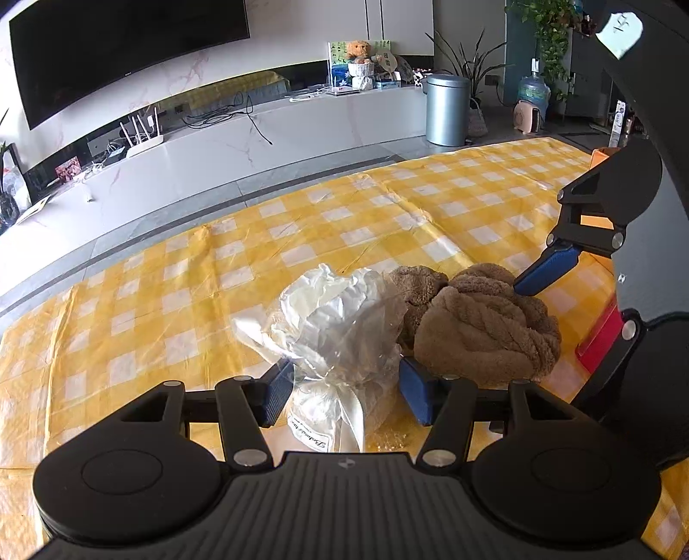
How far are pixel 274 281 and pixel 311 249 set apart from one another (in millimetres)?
54

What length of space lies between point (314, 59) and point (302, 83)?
0.156m

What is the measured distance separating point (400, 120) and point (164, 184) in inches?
50.39

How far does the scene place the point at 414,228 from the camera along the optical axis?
0.335 meters

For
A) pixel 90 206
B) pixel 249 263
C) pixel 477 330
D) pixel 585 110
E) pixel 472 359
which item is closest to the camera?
pixel 472 359

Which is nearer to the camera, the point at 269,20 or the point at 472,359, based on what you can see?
the point at 472,359

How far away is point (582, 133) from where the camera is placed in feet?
6.460

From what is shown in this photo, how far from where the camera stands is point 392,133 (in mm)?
1640

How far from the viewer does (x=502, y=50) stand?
1.755m

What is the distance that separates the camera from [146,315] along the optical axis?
27.1 cm

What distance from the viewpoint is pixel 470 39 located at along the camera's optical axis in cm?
162.7

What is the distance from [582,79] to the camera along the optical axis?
178.4cm

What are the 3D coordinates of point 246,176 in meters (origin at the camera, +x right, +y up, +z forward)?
(-0.481, 0.537, 1.456)

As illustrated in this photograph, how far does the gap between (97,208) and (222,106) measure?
82.2cm

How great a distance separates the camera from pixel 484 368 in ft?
0.452

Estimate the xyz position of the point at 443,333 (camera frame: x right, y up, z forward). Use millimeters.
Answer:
(51, -24, 162)

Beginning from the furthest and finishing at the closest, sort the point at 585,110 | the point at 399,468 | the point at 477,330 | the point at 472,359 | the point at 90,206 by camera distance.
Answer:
the point at 585,110, the point at 90,206, the point at 477,330, the point at 472,359, the point at 399,468

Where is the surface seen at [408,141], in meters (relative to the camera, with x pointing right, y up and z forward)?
(0.359, 0.825, 1.667)

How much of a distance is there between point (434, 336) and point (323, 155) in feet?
5.160

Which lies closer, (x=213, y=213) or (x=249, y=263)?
(x=249, y=263)

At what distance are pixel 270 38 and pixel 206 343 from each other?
5.471 feet

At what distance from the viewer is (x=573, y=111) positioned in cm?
200.2

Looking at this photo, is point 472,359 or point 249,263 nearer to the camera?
point 472,359
